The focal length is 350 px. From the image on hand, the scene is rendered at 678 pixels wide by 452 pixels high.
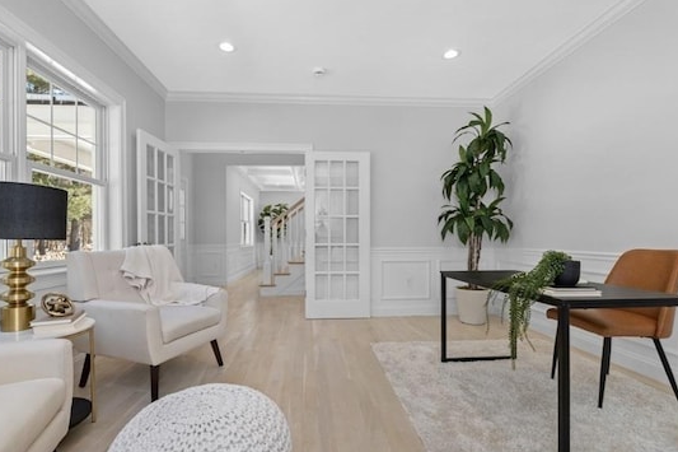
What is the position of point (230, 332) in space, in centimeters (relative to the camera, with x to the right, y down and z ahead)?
(-107, 105, 340)

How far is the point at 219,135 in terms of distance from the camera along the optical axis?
404 cm

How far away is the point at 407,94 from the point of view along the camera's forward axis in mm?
4111

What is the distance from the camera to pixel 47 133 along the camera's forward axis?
2422 millimetres

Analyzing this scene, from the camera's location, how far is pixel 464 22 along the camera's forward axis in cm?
277

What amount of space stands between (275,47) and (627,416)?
11.5 ft

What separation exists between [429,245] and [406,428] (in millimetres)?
2715

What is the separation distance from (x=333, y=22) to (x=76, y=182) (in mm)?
2399

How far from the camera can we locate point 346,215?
411 cm

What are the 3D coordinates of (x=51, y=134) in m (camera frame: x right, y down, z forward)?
(-2.05, -0.65, 2.46)

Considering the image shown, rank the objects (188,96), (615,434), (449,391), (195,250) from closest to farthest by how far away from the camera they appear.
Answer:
(615,434) → (449,391) → (188,96) → (195,250)

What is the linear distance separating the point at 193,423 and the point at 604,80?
137 inches

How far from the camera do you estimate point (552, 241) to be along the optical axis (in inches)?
130

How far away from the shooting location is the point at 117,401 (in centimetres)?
197

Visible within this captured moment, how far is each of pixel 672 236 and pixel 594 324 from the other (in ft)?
3.11

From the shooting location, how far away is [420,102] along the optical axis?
4212mm

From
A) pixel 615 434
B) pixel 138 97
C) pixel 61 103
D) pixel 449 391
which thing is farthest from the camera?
pixel 138 97

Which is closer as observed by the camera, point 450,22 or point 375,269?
point 450,22

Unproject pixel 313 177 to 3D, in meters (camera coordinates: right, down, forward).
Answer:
(-0.30, -0.55, 4.03)

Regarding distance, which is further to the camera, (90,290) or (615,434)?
(90,290)

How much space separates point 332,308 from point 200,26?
2.99 meters

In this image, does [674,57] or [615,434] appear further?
[674,57]

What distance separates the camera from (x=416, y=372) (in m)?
2.40
